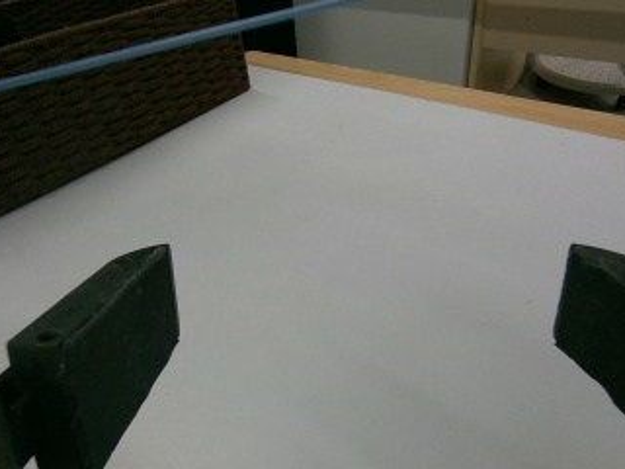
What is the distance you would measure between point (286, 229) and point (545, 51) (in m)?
1.32

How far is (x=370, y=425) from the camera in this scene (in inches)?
7.85

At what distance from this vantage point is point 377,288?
26.4 cm

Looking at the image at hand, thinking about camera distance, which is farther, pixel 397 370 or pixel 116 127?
pixel 116 127

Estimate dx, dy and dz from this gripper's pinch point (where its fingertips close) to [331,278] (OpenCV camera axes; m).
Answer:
(-0.001, 0.022, 0.164)

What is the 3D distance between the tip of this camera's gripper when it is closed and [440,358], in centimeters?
13.5

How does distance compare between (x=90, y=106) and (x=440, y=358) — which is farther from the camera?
(x=90, y=106)

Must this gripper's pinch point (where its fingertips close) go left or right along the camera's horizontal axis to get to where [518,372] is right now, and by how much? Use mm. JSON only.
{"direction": "right", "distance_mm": 91}

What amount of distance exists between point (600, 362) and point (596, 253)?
0.071 feet

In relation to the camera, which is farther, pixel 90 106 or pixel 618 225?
pixel 90 106

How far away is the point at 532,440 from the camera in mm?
183

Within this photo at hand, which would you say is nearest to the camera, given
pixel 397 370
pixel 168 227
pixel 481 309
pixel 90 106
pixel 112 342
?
pixel 112 342

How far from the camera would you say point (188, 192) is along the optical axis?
375 mm

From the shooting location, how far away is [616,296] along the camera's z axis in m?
0.08

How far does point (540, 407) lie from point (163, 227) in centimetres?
28.2

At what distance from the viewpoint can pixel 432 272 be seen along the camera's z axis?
0.27 m

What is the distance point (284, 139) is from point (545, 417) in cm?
32.8

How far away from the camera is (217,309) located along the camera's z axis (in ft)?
0.88

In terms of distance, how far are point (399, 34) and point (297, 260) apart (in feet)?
4.39

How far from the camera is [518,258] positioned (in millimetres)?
267

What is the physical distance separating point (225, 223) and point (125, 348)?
26.4 centimetres

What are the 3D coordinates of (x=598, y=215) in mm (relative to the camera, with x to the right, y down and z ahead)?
(200, -13, 288)

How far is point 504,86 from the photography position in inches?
65.31

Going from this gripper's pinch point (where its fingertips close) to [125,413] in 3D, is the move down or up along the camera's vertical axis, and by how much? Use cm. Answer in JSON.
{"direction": "down", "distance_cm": 2.4}

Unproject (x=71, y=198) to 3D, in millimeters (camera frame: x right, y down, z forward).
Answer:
(-219, -33, 392)

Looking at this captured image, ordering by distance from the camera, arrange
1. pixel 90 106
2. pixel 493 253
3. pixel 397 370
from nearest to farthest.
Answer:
pixel 397 370 < pixel 493 253 < pixel 90 106

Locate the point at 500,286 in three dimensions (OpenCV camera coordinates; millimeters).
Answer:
(114, 31, 252)
